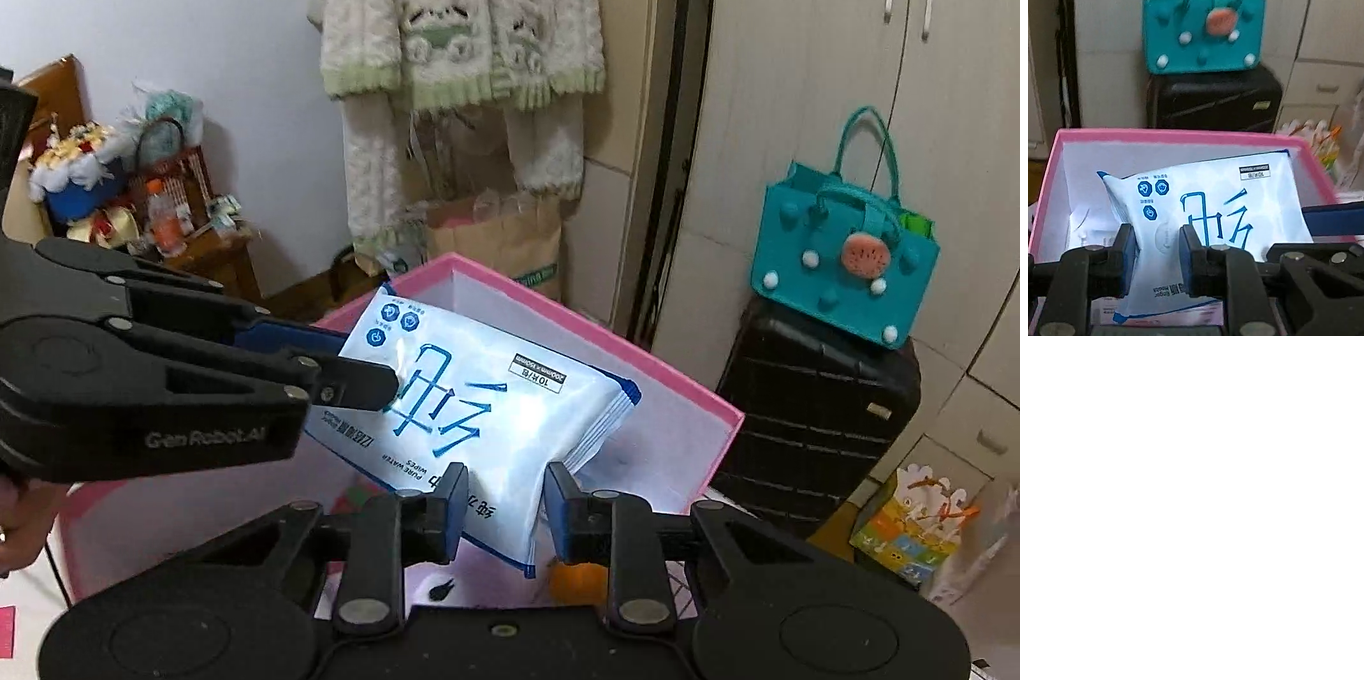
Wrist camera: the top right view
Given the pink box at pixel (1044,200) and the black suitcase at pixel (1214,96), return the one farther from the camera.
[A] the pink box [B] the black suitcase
B
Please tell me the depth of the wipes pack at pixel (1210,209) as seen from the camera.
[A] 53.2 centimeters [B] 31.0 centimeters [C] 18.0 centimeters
C
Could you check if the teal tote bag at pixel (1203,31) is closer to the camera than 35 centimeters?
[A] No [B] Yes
A
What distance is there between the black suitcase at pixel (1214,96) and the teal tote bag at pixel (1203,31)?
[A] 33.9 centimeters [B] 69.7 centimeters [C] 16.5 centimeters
C
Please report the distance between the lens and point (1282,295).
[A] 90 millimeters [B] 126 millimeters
A
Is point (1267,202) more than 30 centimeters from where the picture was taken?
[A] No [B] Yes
A
